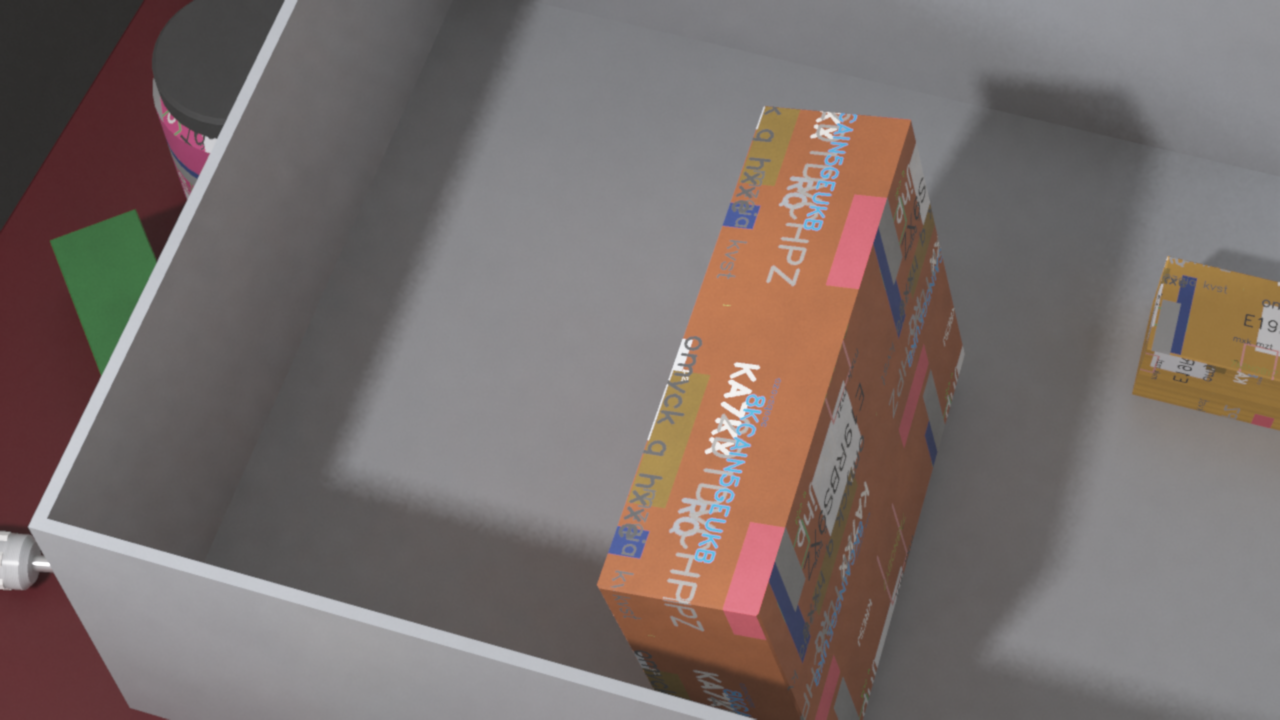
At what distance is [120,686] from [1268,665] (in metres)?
0.468

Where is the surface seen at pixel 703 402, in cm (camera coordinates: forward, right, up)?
(83.9, 2.3, -1.5)

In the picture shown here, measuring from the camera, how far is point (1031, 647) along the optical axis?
0.964 m

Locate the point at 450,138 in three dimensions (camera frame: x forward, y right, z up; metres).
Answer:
(1.099, -0.089, 0.104)

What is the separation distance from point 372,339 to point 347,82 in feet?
0.379

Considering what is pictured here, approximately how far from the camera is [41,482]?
1015 mm

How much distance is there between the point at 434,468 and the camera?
1011mm

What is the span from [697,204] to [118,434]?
32.4 cm

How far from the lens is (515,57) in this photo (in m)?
1.122

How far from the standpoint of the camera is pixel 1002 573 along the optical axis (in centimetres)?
98.1

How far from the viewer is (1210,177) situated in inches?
42.49

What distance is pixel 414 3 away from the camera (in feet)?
3.548

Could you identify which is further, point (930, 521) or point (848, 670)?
point (930, 521)

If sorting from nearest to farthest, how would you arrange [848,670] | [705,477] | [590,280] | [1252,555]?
[705,477] < [848,670] < [1252,555] < [590,280]

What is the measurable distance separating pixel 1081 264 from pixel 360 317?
32.7 cm

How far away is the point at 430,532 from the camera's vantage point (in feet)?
3.268

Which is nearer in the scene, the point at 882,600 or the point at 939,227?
the point at 882,600
